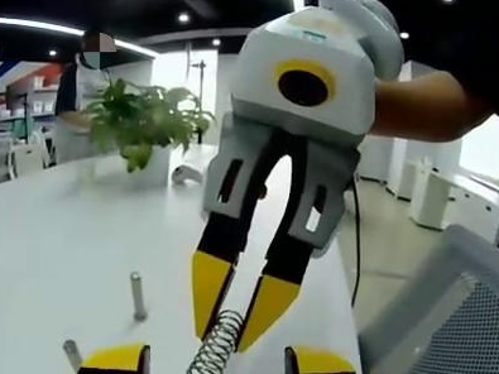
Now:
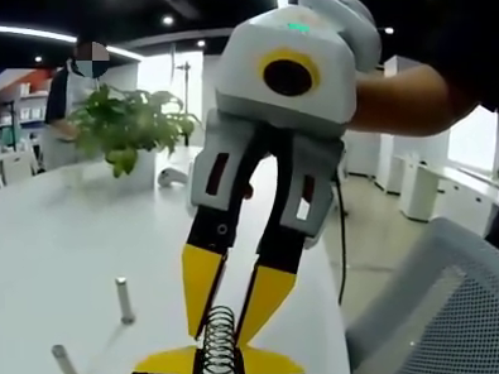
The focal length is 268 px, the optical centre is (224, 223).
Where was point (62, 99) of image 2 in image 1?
[72, 91]
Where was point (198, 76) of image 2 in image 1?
[213, 75]
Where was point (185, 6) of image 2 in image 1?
[200, 5]
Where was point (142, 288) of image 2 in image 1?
[154, 285]
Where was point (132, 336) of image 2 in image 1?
[142, 333]
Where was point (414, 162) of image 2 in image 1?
[426, 168]
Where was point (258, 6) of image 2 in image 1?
[275, 6]
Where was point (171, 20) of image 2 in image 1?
[186, 18]
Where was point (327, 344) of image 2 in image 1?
[339, 347]
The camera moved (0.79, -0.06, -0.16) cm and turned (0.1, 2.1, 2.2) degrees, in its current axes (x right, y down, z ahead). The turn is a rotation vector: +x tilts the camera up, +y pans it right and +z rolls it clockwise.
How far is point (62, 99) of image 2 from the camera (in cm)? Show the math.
Same point in image 1: (72, 91)
Lens distortion: too large to triangulate
Depth ≈ 104.5 cm
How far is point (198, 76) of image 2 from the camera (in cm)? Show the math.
Same point in image 1: (213, 75)
Lens distortion: too large to triangulate
Depth ≈ 479.4 cm
